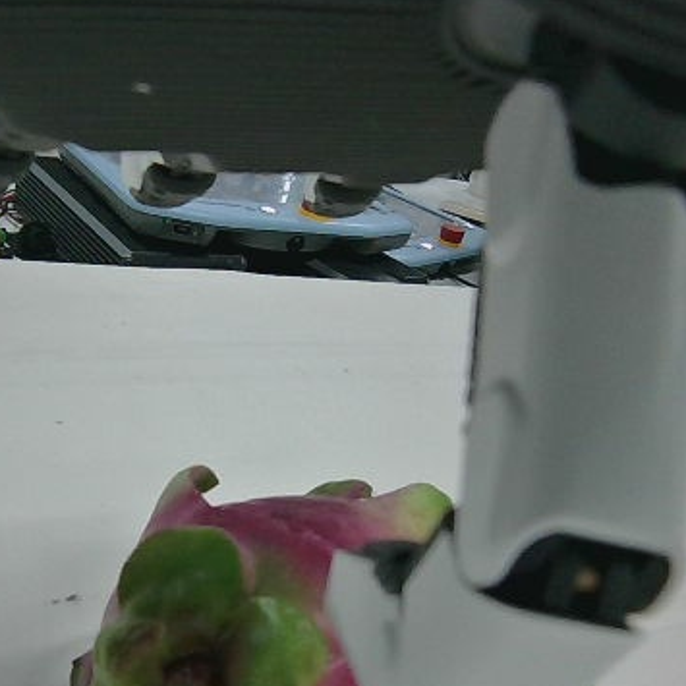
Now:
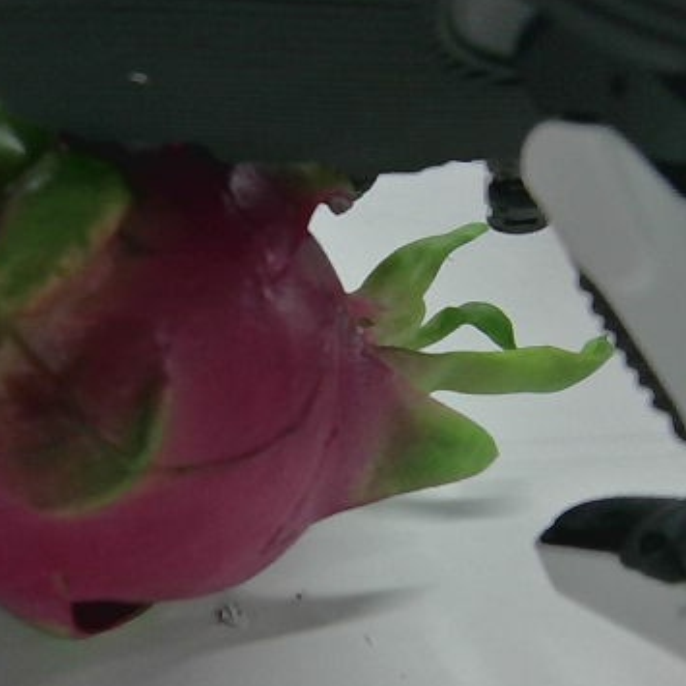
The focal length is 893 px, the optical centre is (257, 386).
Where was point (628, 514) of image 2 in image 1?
on the gripper
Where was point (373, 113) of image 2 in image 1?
on the gripper
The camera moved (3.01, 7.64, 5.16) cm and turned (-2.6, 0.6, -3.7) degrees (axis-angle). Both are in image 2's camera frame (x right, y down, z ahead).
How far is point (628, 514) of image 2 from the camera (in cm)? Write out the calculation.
Same point in image 1: it moves with the camera, so can't triangulate
Depth by eye ≈ 11.9 cm
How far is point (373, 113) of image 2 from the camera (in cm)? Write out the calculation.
Same point in image 1: it moves with the camera, so can't triangulate
Depth by eye ≈ 9.4 cm
